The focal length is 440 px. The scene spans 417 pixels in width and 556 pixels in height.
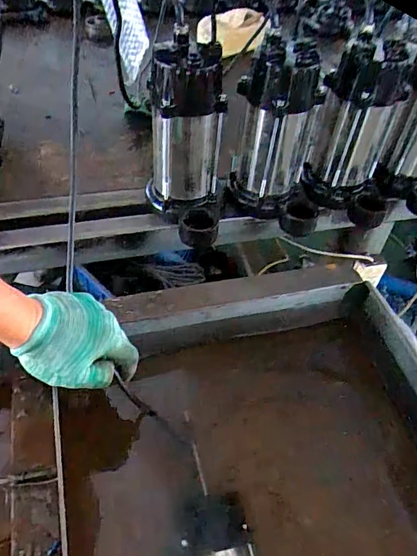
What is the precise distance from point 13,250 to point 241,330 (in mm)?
354

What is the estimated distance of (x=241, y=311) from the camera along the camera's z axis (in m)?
0.613

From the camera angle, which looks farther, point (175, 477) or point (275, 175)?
point (275, 175)

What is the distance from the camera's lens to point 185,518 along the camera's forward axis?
0.536 metres

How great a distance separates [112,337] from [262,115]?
14.13 inches

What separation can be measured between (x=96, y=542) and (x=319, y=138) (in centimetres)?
63.1

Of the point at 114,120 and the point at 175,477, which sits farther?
the point at 114,120

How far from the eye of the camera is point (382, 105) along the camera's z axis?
628 mm

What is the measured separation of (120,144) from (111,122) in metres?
0.073

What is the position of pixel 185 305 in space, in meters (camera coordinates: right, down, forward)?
(-0.031, 0.037, 0.592)

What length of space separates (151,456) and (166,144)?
1.354 feet

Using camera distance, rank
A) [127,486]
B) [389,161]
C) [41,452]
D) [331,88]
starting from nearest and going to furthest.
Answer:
1. [41,452]
2. [127,486]
3. [331,88]
4. [389,161]

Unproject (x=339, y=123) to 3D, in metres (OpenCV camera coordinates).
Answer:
(0.201, -0.237, 0.676)

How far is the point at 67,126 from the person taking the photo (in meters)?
0.894

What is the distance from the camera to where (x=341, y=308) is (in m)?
0.670

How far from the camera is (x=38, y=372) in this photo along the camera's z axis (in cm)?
44.1

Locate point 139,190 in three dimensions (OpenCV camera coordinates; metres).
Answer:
(-0.111, -0.142, 0.712)

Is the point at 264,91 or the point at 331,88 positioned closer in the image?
the point at 264,91

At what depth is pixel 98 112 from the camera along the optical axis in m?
0.891

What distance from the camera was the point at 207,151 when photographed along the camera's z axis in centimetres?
62.0

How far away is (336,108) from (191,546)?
0.625 metres

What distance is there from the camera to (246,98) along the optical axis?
628 mm

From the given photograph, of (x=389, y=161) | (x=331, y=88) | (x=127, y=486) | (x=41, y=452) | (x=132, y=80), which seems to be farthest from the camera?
(x=132, y=80)
